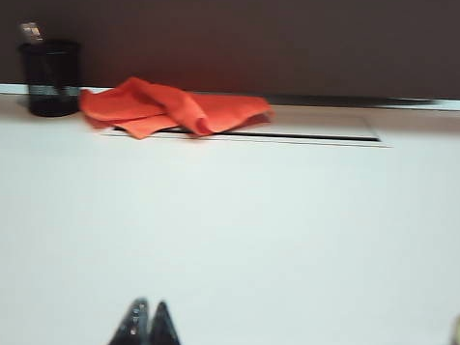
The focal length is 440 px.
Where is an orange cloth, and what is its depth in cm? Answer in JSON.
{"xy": [170, 110], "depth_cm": 67.4}
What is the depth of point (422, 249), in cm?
40.0
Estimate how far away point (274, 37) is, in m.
0.699
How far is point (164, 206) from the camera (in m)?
0.462
